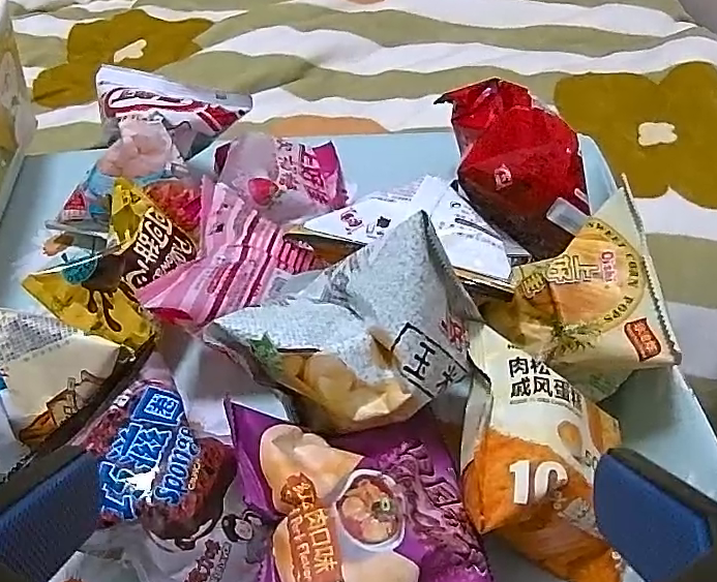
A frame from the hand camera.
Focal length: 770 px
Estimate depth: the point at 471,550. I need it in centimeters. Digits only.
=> 28.2
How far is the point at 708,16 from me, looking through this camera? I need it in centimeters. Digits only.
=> 120.9
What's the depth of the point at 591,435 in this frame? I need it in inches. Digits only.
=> 12.6
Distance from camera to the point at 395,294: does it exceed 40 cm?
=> no
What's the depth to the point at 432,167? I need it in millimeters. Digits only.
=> 529
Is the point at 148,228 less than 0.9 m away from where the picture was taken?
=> yes
